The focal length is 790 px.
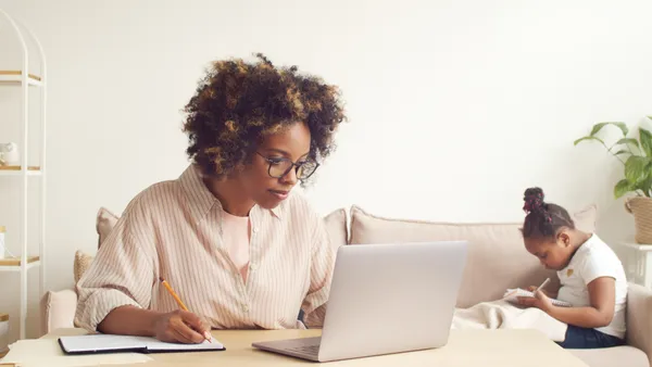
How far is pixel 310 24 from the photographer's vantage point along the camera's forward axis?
3.46 m

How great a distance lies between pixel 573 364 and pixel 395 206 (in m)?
2.16

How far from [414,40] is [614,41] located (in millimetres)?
890

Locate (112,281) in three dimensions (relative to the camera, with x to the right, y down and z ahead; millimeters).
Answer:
(-416, 191, 1545)

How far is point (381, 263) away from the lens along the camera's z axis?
1.33 metres

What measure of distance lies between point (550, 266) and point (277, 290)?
1.42 metres

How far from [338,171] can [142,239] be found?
1.93 m

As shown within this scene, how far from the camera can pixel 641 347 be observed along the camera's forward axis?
2666 mm

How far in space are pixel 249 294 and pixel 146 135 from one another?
6.26ft

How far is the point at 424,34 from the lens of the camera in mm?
3490

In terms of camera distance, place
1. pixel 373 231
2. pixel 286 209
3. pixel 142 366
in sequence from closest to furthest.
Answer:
pixel 142 366 < pixel 286 209 < pixel 373 231

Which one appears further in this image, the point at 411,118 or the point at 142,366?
the point at 411,118

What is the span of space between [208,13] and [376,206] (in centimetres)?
112

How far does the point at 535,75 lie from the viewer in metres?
3.52

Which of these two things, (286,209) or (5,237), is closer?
(286,209)

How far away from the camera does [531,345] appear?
4.95 feet

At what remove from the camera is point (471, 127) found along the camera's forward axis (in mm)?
3504

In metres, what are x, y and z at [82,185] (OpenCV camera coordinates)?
(-1.05, 0.01, 3.41)

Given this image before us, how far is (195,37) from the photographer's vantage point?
135 inches

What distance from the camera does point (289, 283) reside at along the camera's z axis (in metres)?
1.74

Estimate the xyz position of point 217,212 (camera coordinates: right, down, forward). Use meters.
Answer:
(-0.23, 0.06, 1.70)

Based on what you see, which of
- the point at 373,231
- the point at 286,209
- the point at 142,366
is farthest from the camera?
the point at 373,231
